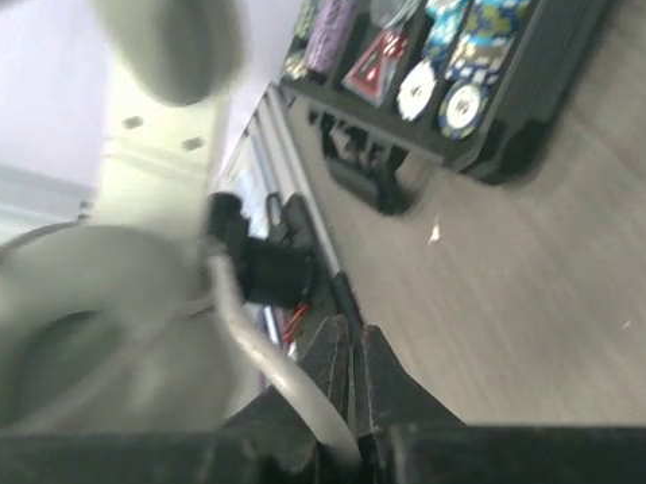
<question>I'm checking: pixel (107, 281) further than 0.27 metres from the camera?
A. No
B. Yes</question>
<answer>A.</answer>
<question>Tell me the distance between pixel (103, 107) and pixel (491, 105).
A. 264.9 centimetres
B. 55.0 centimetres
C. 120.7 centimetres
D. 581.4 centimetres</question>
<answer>B.</answer>
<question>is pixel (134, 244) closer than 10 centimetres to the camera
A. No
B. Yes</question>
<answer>A.</answer>
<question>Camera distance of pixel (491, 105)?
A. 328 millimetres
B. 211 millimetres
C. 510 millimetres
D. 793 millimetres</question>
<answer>A.</answer>
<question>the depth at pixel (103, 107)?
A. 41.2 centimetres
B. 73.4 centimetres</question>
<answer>B.</answer>
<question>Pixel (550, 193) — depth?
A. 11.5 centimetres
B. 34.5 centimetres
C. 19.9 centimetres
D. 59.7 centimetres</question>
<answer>B.</answer>
